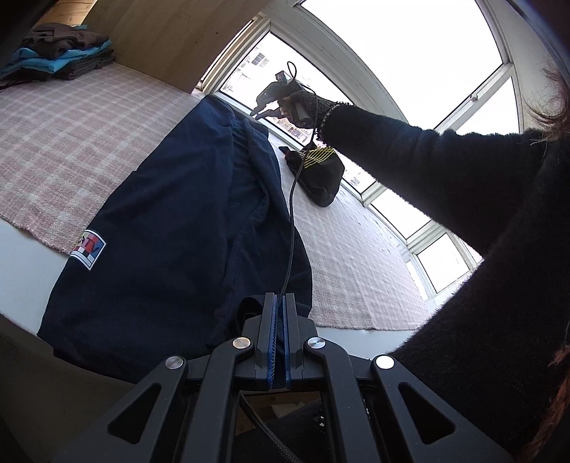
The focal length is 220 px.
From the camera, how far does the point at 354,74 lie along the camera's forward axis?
54.1cm

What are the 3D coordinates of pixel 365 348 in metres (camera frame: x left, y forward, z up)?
(-0.138, 0.311, -0.178)

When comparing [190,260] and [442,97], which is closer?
[190,260]

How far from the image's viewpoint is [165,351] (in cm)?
12.8

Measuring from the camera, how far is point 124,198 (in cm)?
17.5

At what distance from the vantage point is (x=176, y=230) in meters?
0.201

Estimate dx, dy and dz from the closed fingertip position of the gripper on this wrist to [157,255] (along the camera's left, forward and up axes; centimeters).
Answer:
(10.9, 4.0, 2.1)

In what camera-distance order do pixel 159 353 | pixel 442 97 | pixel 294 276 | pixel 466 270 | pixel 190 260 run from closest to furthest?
pixel 159 353, pixel 190 260, pixel 294 276, pixel 442 97, pixel 466 270

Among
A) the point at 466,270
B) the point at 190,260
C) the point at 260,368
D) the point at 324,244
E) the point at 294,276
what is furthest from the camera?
the point at 466,270

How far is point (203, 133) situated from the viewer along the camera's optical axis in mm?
353

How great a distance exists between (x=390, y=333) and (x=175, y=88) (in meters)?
0.812

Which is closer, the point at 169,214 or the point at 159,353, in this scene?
the point at 159,353

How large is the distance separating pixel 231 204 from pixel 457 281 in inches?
60.80

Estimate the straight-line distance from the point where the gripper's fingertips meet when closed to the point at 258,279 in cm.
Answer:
11.2

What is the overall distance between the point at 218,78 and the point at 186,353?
0.726m

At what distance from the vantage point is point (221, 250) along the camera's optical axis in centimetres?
22.0

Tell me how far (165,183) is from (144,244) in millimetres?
91

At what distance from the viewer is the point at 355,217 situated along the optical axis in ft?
2.533

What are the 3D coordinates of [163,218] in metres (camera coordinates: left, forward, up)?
(0.120, 0.198, 0.022)

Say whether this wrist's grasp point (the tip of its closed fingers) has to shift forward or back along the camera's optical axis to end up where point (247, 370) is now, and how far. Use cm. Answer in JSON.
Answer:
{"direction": "back", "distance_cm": 6.9}

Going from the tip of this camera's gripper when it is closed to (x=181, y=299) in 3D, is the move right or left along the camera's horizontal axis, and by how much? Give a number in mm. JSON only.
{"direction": "left", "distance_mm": 83}

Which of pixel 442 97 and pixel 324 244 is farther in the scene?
pixel 442 97

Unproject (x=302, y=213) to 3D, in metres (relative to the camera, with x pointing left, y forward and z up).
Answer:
(-0.044, 0.454, 0.055)

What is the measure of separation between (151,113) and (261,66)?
19.98 inches

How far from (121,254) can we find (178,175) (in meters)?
0.140

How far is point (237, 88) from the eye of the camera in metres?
0.624

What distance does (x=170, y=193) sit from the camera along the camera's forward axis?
223 millimetres
